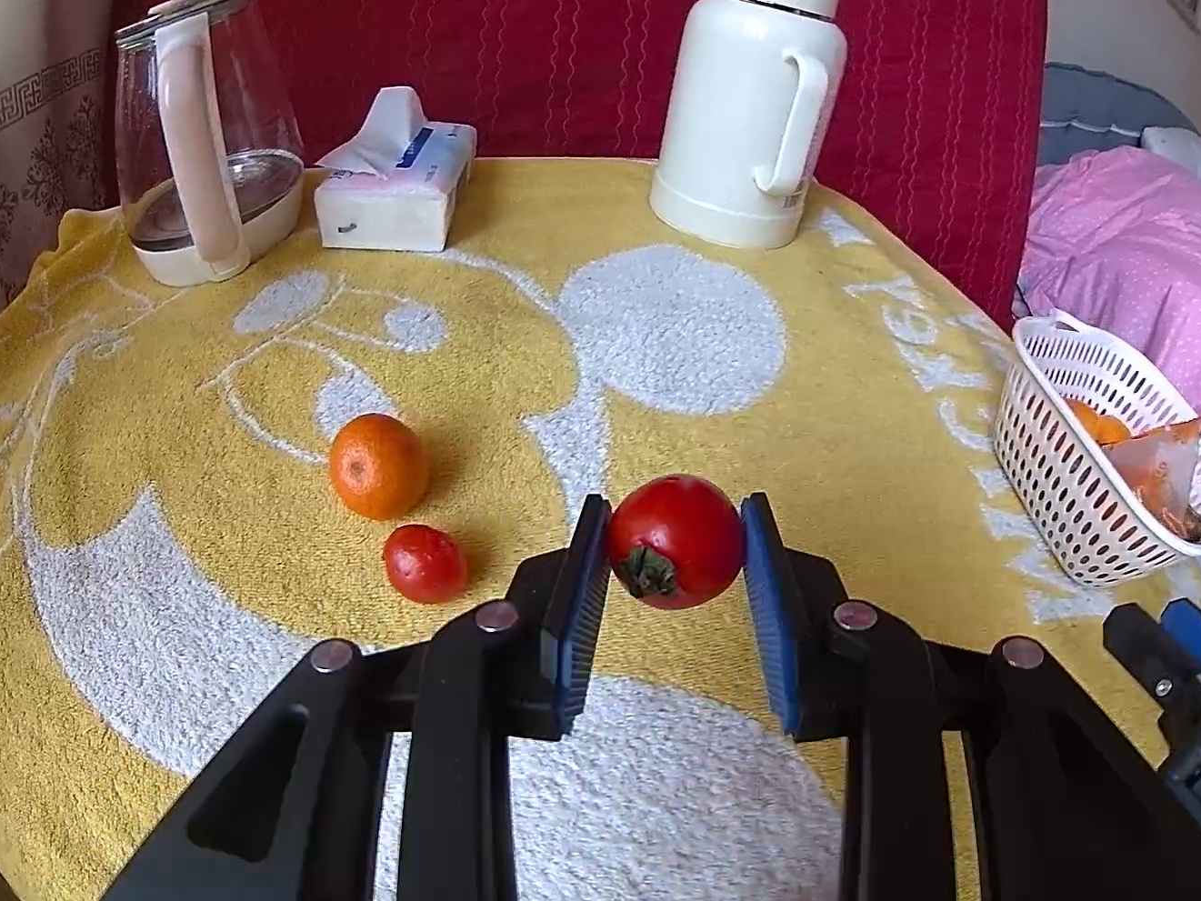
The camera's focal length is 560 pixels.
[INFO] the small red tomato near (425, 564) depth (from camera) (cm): 16
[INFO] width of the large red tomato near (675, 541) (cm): 3
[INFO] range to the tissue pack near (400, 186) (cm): 31
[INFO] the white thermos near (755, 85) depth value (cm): 34
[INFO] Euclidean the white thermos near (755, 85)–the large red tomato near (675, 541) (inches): 13
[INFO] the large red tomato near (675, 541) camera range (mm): 106
